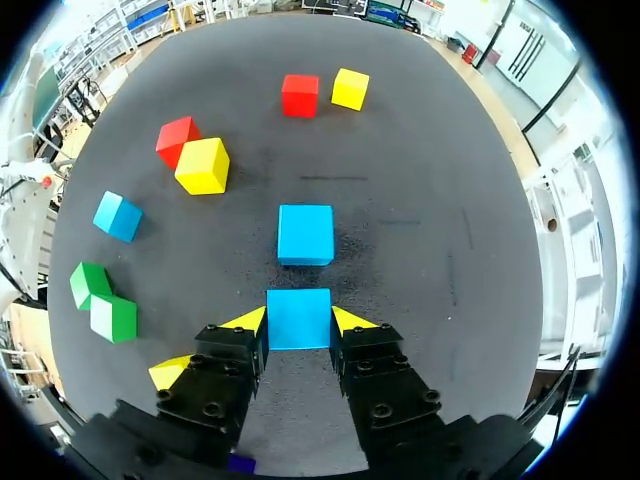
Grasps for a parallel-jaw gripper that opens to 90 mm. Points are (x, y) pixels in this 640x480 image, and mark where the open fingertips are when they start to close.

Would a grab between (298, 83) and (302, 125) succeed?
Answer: Yes

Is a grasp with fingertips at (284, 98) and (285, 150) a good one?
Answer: No

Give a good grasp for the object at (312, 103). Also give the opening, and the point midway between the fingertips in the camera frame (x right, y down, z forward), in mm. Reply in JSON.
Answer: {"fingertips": [[272, 100], [327, 103]], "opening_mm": 52, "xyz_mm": [-5, -124, 172]}

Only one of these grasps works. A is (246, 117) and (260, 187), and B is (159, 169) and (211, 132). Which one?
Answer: B

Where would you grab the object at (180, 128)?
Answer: [[157, 164], [239, 155]]

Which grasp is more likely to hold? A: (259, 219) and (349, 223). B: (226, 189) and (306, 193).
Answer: A

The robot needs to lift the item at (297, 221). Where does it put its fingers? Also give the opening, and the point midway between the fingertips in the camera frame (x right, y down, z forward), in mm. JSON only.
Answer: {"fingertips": [[265, 241], [343, 243]], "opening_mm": 50, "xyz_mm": [-1, 6, 134]}

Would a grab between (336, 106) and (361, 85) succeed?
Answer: Yes

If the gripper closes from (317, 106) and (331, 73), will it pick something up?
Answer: No

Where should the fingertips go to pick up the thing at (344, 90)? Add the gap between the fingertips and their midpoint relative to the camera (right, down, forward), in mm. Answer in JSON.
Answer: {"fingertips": [[324, 88], [373, 102]], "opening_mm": 52, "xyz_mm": [44, -141, 180]}

